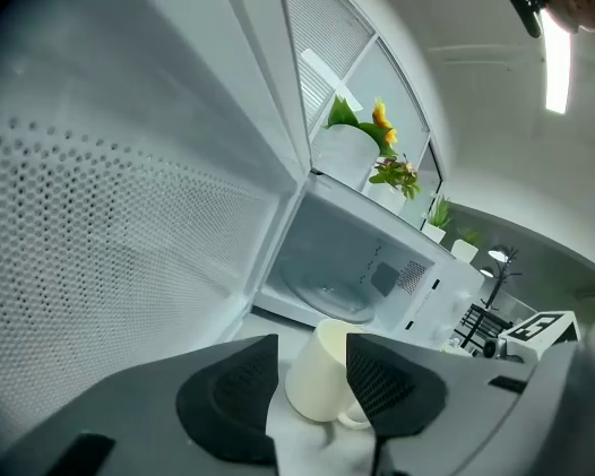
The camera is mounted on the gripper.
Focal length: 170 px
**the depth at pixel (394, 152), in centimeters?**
29 centimeters

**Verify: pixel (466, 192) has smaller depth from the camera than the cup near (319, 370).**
no

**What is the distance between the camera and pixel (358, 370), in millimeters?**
77 millimeters

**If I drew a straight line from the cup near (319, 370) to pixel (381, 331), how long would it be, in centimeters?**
24 centimeters

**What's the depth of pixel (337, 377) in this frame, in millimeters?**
122 millimeters

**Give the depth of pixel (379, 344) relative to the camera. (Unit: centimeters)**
7 centimeters

